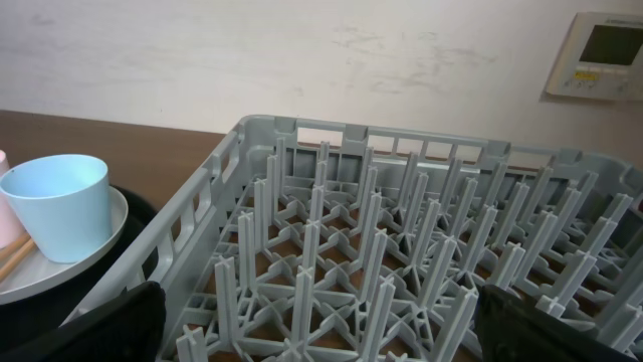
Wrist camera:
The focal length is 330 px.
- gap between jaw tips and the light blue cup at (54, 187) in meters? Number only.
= 0.333
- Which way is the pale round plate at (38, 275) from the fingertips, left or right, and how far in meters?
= 0.256 to the left
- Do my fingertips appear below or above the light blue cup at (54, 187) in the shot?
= below
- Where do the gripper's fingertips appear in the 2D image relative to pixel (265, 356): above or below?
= above
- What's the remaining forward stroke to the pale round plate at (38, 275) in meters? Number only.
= 0.157
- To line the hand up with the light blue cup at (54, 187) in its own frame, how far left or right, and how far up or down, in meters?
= 0.255 to the left / 0.064 down
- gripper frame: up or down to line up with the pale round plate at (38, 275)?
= down
